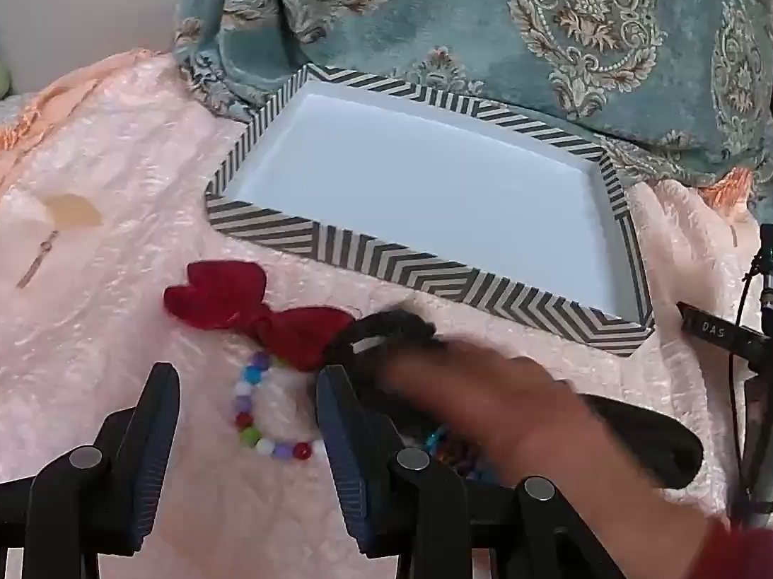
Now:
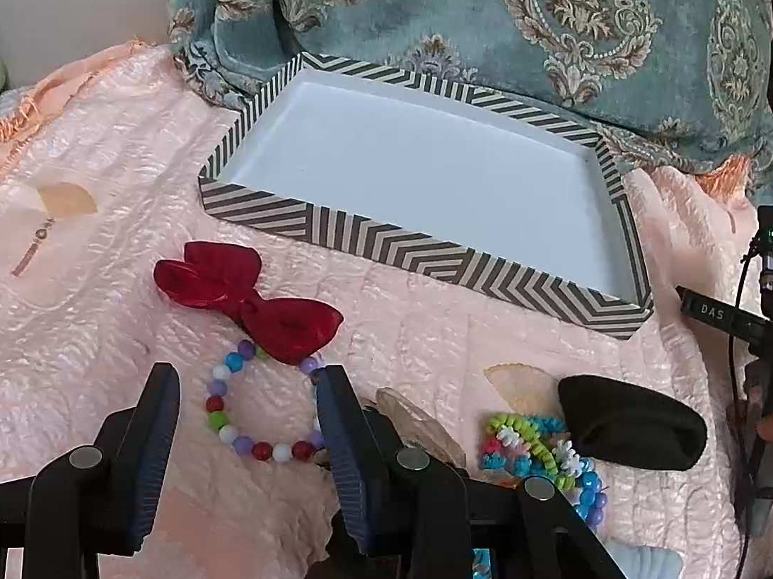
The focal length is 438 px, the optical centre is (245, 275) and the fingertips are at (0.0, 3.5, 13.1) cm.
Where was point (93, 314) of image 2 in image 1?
[100, 331]
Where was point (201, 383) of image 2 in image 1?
[208, 401]
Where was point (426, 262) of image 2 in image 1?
[430, 281]
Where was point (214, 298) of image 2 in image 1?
[223, 317]
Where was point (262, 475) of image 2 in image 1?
[269, 491]
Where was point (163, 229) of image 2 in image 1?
[169, 245]
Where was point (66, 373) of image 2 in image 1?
[74, 391]
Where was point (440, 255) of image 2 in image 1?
[445, 274]
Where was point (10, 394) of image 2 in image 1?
[18, 411]
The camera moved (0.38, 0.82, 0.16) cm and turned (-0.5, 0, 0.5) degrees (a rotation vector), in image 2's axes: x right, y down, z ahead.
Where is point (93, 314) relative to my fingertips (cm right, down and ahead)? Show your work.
Same point in image 1: (100, 331)
Lens distortion: too large to triangulate
Depth ≈ 23.1 cm
Right of the camera ≈ -8.4 cm
Down from the camera ≈ 2.2 cm
Offset = (right, down, depth) - fingertips = (-8.4, 2.2, 23.1) - (0.0, 3.5, 13.1) = (-8.4, -1.3, 10.0) cm
Between the fingers? no
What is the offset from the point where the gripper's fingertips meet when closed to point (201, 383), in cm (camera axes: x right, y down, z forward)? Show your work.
Same point in image 1: (208, 401)
Lens distortion: too large to triangulate
Depth ≈ 22.4 cm
Right of the camera ≈ -2.3 cm
Down from the camera ≈ 5.7 cm
Offset = (right, down, depth) - fingertips = (-2.3, 5.7, 22.4) - (0.0, 3.5, 13.1) = (-2.3, 2.2, 9.3) cm
Between the fingers? no
